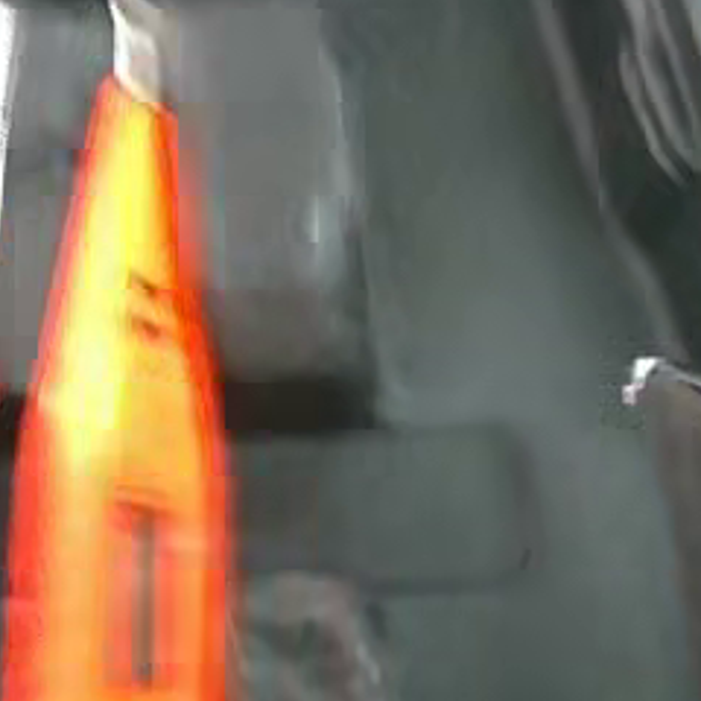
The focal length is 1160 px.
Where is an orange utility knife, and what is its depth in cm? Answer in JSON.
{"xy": [124, 515], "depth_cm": 10.5}
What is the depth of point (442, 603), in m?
0.116
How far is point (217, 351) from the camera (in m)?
0.119
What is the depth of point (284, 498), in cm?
12.3
